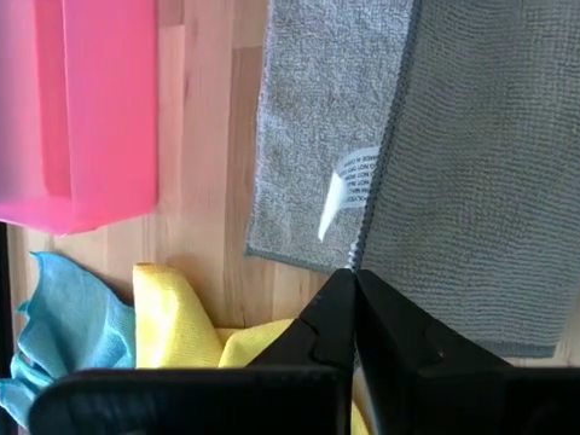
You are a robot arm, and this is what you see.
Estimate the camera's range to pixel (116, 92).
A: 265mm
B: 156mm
A
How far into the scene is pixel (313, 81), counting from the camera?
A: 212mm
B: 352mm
A
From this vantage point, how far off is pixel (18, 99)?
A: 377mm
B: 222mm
A
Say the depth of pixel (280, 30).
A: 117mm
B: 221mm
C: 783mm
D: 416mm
B
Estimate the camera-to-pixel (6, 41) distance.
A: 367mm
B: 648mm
A
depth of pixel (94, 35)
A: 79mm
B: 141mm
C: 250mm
C
